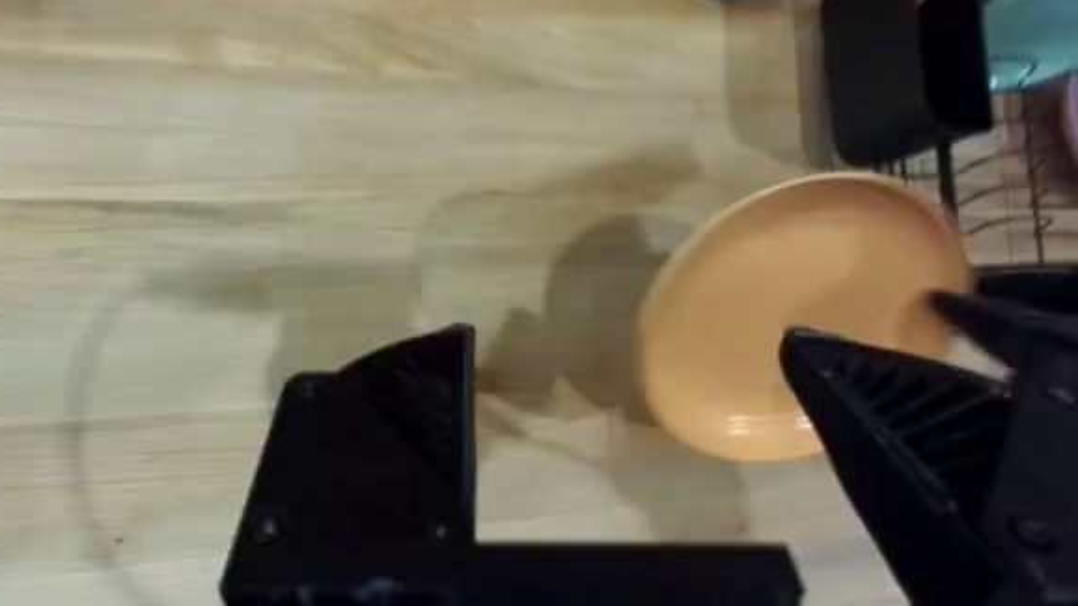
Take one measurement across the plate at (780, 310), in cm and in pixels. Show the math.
Actual span ≈ 17.6 cm
Edge pixels: (656, 420), (933, 202)
Span in pixels = √((933 − 656)² + (420 − 202)²) = 352 px
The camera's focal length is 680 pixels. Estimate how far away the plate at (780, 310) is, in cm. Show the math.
Distance from the camera = focal length × actual span / span in pixels = 680 × 17.6 / 352 = 34.0 cm
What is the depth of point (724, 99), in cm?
55.9
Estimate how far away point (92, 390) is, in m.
0.423
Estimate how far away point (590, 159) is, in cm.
52.4
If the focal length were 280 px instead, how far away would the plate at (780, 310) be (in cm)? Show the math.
Distance from the camera = focal length × actual span / span in pixels = 280 × 17.6 / 352 = 14.0 cm
